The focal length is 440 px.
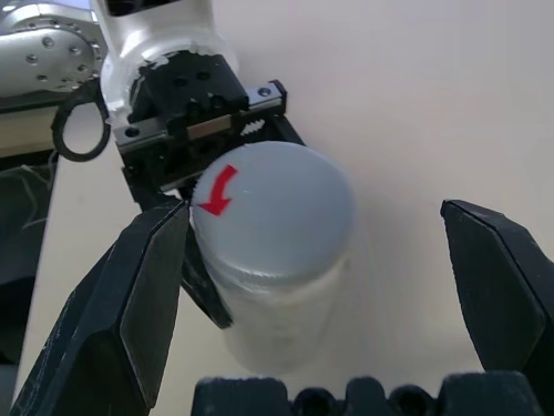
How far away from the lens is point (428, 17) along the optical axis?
0.462 m

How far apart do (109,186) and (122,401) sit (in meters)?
0.273

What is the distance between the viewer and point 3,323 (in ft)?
2.940

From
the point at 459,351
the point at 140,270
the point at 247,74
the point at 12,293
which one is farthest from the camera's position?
the point at 12,293

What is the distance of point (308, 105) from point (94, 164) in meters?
0.185

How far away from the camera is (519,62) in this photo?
1.331 ft

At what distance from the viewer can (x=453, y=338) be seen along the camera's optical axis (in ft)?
0.827

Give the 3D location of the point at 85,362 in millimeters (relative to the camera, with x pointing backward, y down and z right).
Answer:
(-75, 26, -32)

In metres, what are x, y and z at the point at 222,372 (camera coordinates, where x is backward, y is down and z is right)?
(-0.248, 0.092, -0.031)

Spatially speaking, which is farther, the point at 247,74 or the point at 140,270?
the point at 247,74

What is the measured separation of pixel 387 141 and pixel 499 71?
14.8 centimetres

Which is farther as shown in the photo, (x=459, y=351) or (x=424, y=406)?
(x=459, y=351)

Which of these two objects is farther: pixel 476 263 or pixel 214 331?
pixel 214 331

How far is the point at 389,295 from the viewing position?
0.271 meters

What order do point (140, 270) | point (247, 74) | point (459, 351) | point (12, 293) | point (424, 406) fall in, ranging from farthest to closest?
point (12, 293) → point (247, 74) → point (459, 351) → point (140, 270) → point (424, 406)

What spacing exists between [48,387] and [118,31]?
0.544ft

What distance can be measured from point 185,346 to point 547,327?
0.711 ft

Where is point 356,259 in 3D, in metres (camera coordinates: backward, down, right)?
(-0.288, 0.033, 0.052)

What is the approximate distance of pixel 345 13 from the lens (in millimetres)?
473

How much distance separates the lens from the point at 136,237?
0.100 m

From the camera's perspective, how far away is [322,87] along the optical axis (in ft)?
1.301

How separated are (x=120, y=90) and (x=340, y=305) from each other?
0.174 metres

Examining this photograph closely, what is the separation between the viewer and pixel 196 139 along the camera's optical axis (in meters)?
0.183
